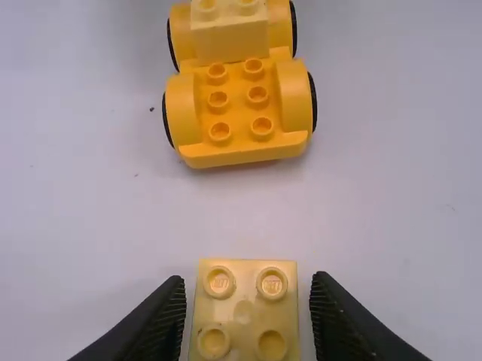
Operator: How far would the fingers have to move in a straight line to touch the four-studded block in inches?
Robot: 0.4 inches
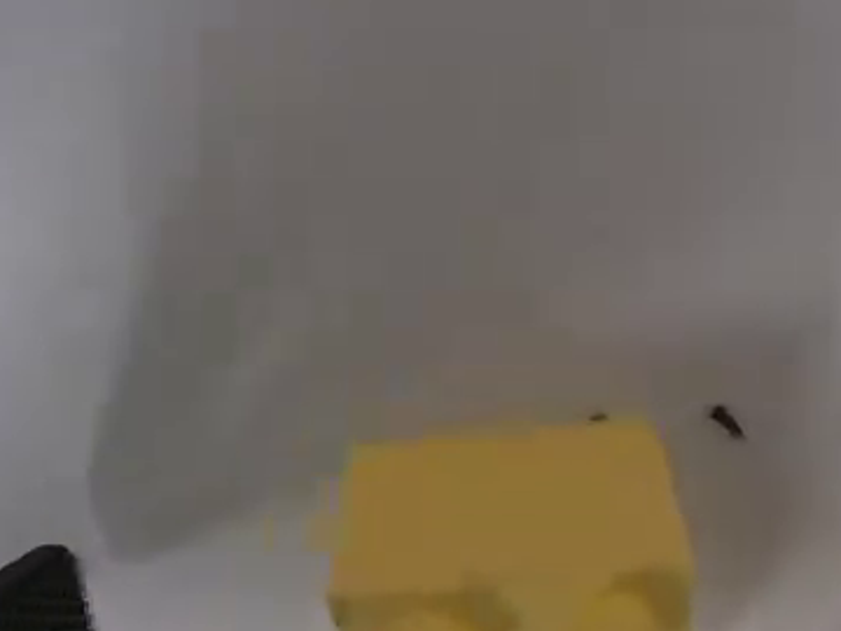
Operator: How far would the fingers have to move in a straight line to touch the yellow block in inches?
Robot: 0.8 inches
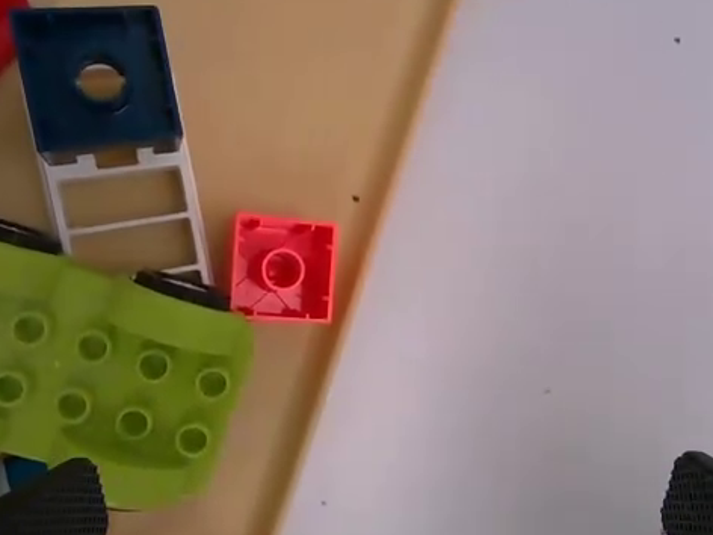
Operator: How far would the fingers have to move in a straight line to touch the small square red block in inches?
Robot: 4.1 inches
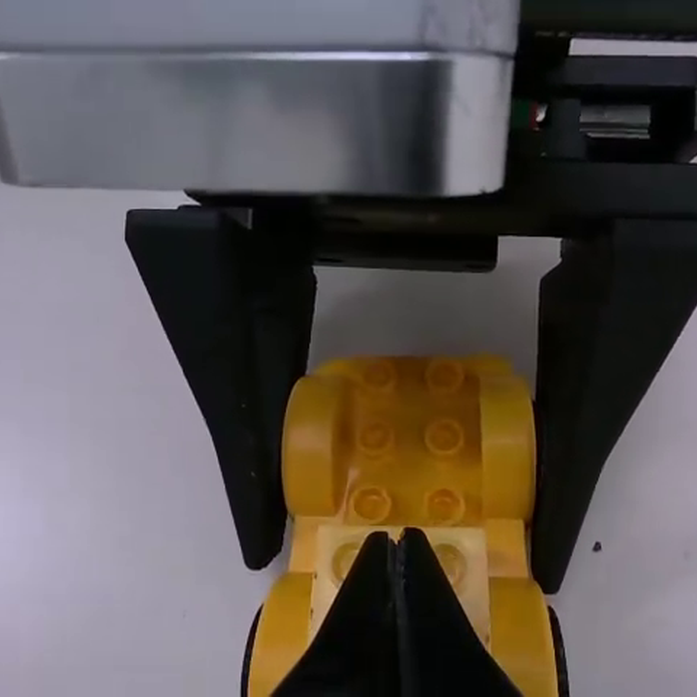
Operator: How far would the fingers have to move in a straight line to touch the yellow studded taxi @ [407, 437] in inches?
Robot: 1.3 inches
